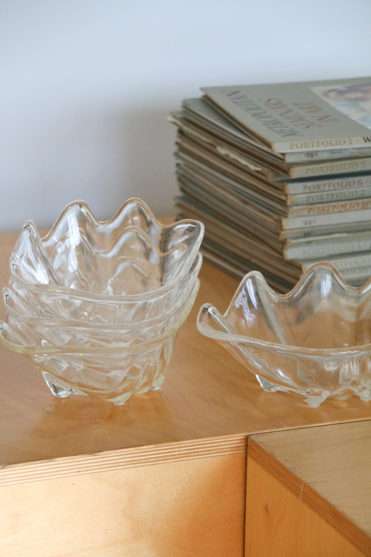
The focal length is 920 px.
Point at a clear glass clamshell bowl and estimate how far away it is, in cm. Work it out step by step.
Position in the image: (106, 254)
Endpoints: (9, 260), (198, 249)
Size in the image = √((198 - 9)² + (260 - 249)²) = 189 px
Actual size ≈ 13.0 cm
Depth = focal length · actual size / size in the image = 920 · 13.0 / 189 = 63.3 cm
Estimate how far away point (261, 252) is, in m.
0.700
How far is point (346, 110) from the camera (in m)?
0.696
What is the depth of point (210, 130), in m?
0.708
